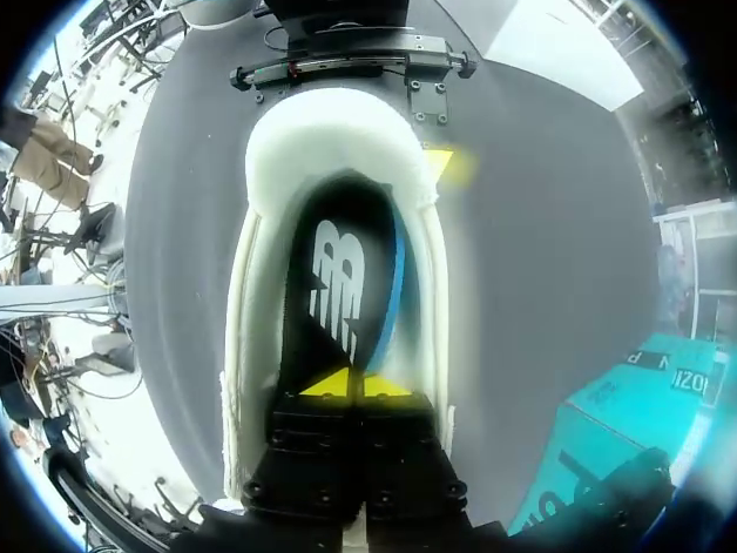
<question>Where along the depth axis is the dark insole located at [337, 277], counting from the camera, in centimetres?</question>
<answer>Estimated at 11 centimeters.</answer>
<question>Is the spot at [205, 348] in excess of 28 centimeters from the lens? Reply YES or NO.</question>
<answer>NO</answer>
<question>How far does the camera sit from the spot at [493, 369], in centimetres?</question>
<answer>Depth: 16 centimeters.</answer>
<question>what depth is the spot at [457, 169] at
Give it in centimetres.</question>
<answer>Approximately 16 centimeters.</answer>
<question>Report the depth value at the spot at [471, 101]. Give it in centimetres.</question>
<answer>It's about 16 centimeters away.</answer>
<question>Distance from the spot at [471, 101] to the dark insole located at [337, 277], in centimetres?</question>
<answer>19 centimeters or so.</answer>
